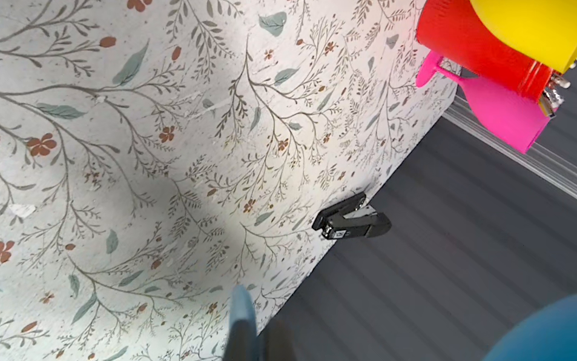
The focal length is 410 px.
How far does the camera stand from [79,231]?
0.288 metres

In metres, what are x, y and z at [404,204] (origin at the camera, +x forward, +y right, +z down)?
(0.892, 0.237, 0.040)

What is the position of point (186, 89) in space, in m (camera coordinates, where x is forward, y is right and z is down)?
(0.278, -0.073, -0.060)

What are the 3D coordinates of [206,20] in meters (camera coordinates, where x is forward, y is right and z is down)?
(0.254, -0.054, -0.099)

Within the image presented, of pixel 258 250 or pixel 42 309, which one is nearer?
pixel 42 309

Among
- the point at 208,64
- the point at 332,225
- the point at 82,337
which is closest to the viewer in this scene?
the point at 208,64

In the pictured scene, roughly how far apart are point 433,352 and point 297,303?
0.822 feet

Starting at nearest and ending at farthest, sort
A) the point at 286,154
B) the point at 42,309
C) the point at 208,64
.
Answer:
the point at 208,64, the point at 42,309, the point at 286,154

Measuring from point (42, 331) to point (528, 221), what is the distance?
0.828m

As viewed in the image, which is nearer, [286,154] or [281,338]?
[281,338]

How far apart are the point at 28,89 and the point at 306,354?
2.414ft

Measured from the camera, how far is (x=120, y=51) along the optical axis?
0.221 meters

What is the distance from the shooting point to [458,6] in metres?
0.468

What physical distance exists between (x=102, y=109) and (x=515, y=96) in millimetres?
511

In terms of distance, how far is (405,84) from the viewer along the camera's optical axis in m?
0.602

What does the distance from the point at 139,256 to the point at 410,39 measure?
0.401 metres

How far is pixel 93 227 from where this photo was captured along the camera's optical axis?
0.967 ft

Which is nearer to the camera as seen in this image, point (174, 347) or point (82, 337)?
point (82, 337)

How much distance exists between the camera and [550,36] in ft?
1.075

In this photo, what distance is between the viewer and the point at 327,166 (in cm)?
55.8

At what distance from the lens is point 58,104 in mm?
213

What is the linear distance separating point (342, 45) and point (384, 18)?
0.233ft

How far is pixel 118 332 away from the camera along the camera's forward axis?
410 millimetres
